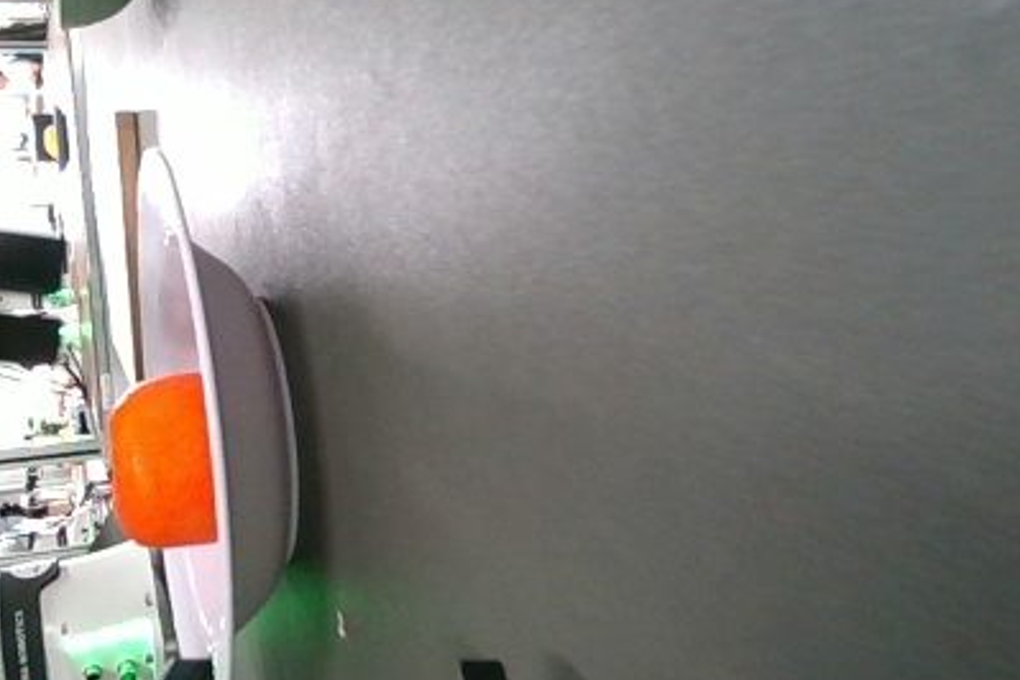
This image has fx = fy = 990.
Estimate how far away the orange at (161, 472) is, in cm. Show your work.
Real size ≈ 6.0 cm
Opposite edges: (152, 380), (169, 548)
Size in pixels = √((169 - 152)² + (548 - 380)²) = 169 px
Depth = focal length · real size / size in pixels = 990 · 6.0 / 169 = 35.1 cm
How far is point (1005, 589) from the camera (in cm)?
8.4
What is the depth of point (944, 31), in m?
0.09
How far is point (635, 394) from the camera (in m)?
0.14
